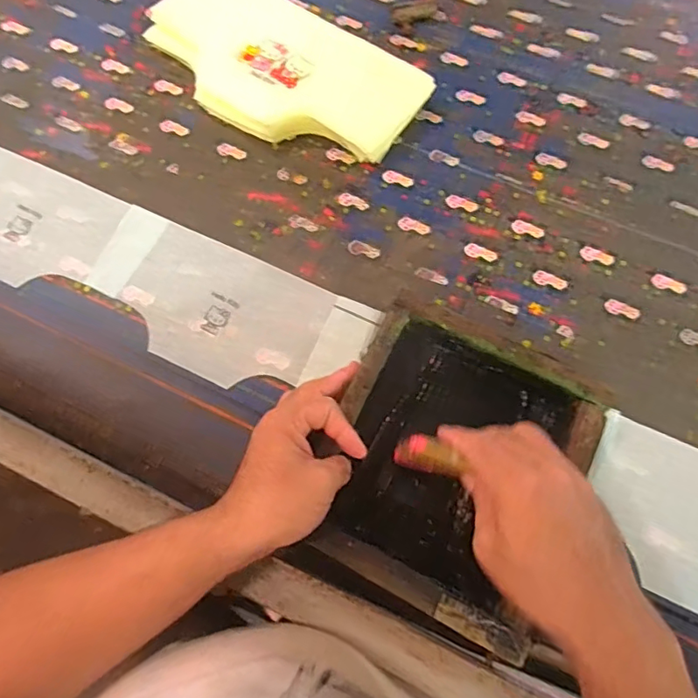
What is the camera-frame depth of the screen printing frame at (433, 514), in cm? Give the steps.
Edges: (520, 349), (451, 630)
Actual size across the line of sight: about 25.4 cm
Apparent size = sqrt((520 - 451)^2 + (630 - 349)^2) = 289 px
Focal length: about 520 px
Depth = focal length * actual size / apparent size = 520 * 25.4 / 289 = 45.7 cm
